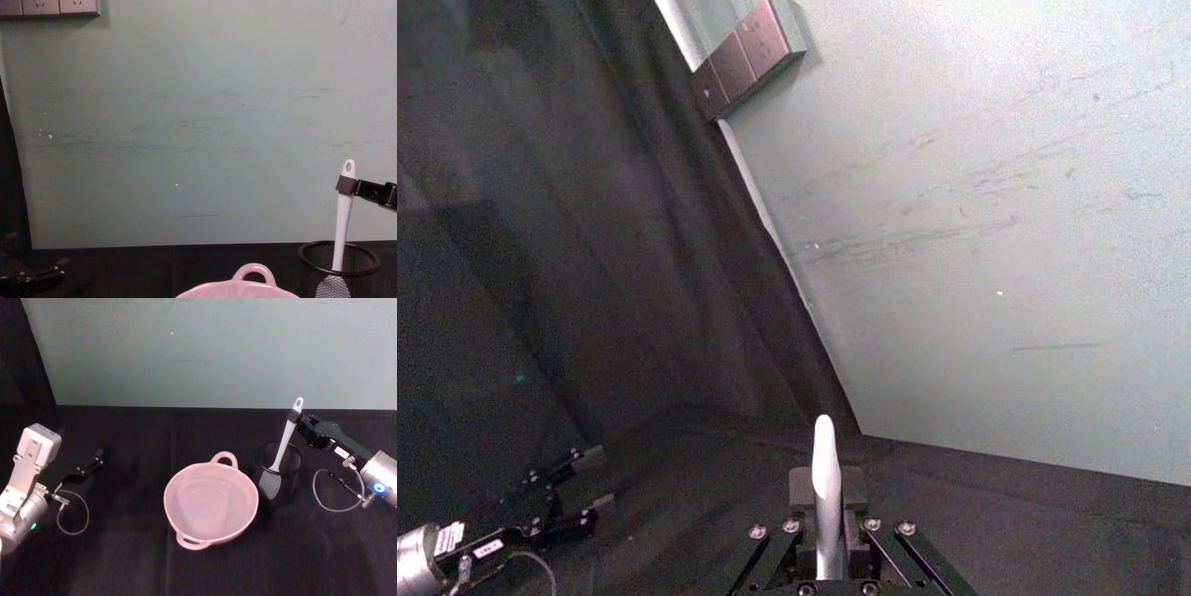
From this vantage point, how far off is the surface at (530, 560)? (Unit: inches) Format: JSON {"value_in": 23.6}
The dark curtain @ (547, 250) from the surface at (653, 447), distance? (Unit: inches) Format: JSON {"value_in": 15.9}
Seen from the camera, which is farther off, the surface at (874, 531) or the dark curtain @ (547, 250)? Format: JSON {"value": "dark curtain @ (547, 250)"}
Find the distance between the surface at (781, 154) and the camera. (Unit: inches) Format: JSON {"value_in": 35.3}
